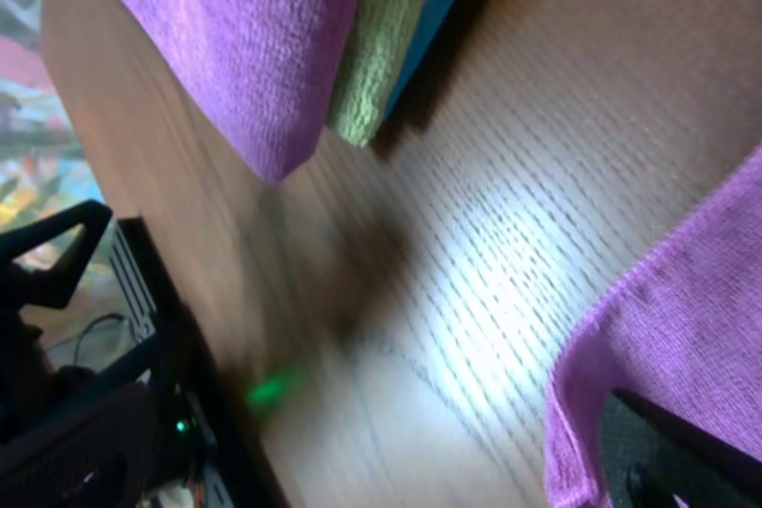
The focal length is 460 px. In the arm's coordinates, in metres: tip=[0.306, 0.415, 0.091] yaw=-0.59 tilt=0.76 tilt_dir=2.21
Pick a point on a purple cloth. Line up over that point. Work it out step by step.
Purple cloth: at (702, 336)
Spot straight below the gripper: (557, 307)
Error right in the image ≈ 0.045 m
Error up in the image ≈ 0.003 m
Image right, in the arm's axes = (cos(yaw), sin(yaw)) = (cos(-0.59), sin(-0.59)) = (0.831, -0.556)
Image up, in the arm's axes = (-sin(yaw), cos(yaw)) = (0.556, 0.831)
Move = error right × image right + error up × image up = 0.045 × (0.831, -0.556) + 0.003 × (0.556, 0.831) = (0.039, -0.023) m
Target = tip + move = (0.306, 0.415) + (0.039, -0.023) = (0.345, 0.392) m
Distance to move = √(0.039² + (-0.023)²) = 0.045 m
Lined up before moving (within 0.02 m)? 0.045 ≥ 0.02, so no
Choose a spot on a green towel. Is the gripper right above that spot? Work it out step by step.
Green towel: at (378, 41)
Spot straight below the gripper: (557, 307)
Error right in the image ≈ -0.055 m
Error up in the image ≈ 0.093 m
Image right, in the arm's axes = (cos(yaw), sin(yaw)) = (cos(-0.59), sin(-0.59)) = (0.831, -0.556)
Image up, in the arm's axes = (-sin(yaw), cos(yaw)) = (0.556, 0.831)
Move = error right × image right + error up × image up = -0.055 × (0.831, -0.556) + 0.093 × (0.556, 0.831) = (0.006, 0.108) m
Target = tip + move = (0.306, 0.415) + (0.006, 0.108) = (0.312, 0.523) m
Distance to move = √(0.006² + 0.108²) = 0.108 m
Lined up (within 0.02 m)? 0.108 ≥ 0.02, so no
